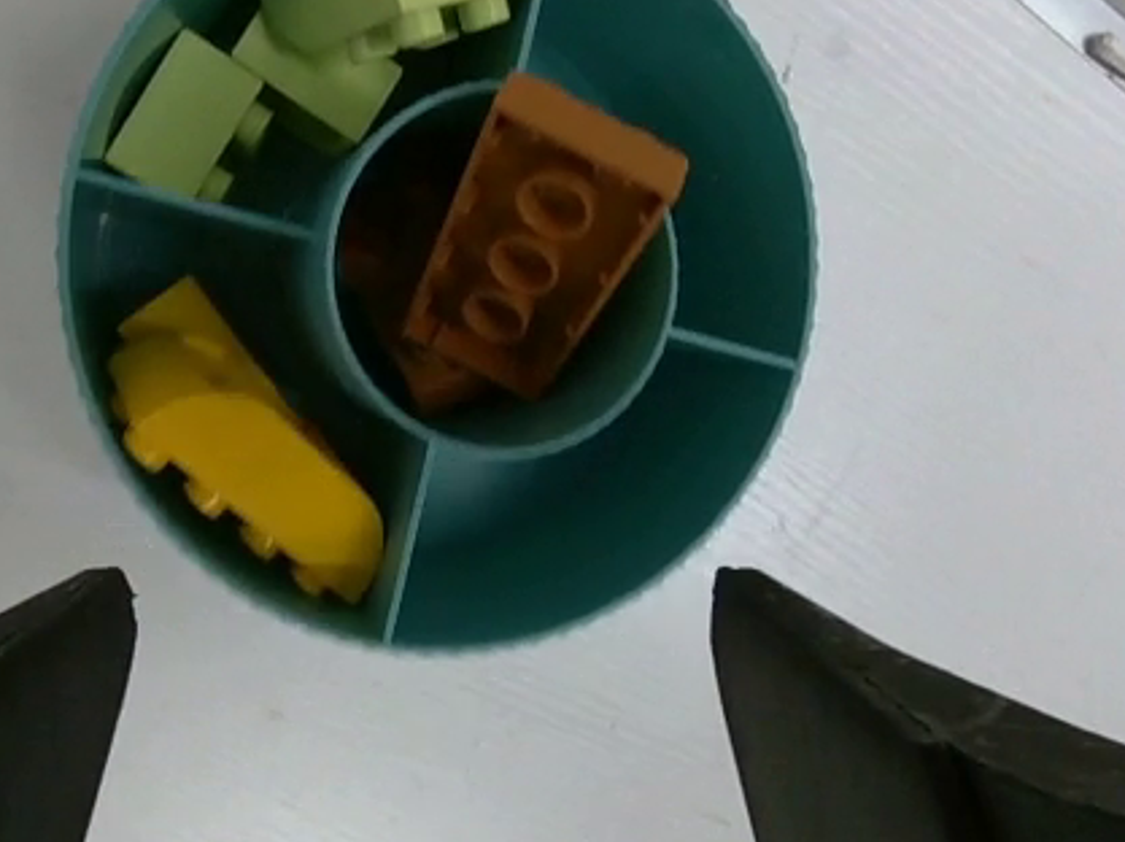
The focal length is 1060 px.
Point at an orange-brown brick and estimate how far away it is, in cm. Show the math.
Position in the image: (565, 192)
Endpoints: (457, 199), (619, 280)
Apparent size = √((619 - 457)² + (280 - 199)²) = 181 px
True size ≈ 3.1 cm
Depth = focal length × true size / apparent size = 1060 × 3.1 / 181 = 18.2 cm
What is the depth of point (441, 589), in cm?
24.3
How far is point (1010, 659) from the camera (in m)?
0.37
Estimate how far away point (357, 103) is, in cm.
22.3
